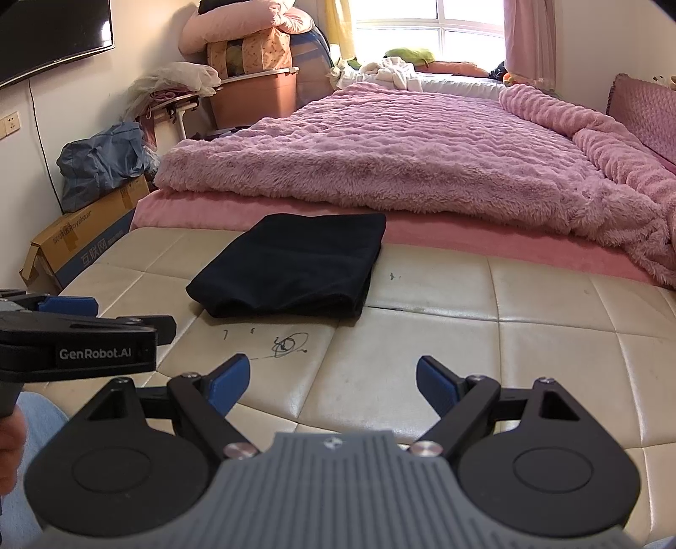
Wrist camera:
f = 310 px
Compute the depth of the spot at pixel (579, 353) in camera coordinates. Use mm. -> In camera coordinates, the spot at pixel (579, 353) has a depth of 299 mm.
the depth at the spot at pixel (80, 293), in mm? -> The spot at pixel (80, 293) lies at roughly 479 mm from the camera.
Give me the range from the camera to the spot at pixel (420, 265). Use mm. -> The spot at pixel (420, 265) sits 460 mm from the camera.
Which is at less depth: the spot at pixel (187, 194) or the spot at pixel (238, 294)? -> The spot at pixel (187, 194) and the spot at pixel (238, 294) differ in depth, and the closer of them is the spot at pixel (238, 294).
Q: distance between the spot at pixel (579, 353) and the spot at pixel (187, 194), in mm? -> The estimated distance from the spot at pixel (187, 194) to the spot at pixel (579, 353) is 825 mm.
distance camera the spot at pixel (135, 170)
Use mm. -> From where the picture was taken, the spot at pixel (135, 170) is about 1174 mm away.
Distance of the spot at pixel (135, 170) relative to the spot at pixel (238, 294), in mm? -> In the real scene, the spot at pixel (238, 294) and the spot at pixel (135, 170) are separated by 1249 mm, point to point.
